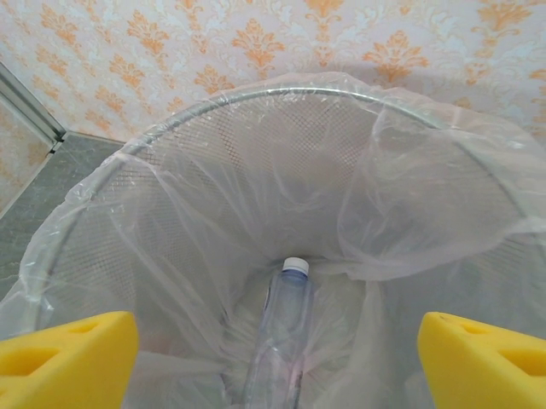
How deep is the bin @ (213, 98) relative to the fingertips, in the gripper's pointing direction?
It's 175 millimetres.
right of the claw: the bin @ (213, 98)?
no
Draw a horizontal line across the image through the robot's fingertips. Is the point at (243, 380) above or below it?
In the image, the point at (243, 380) is below the robot's fingertips.
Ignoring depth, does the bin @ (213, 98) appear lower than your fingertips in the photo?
No.
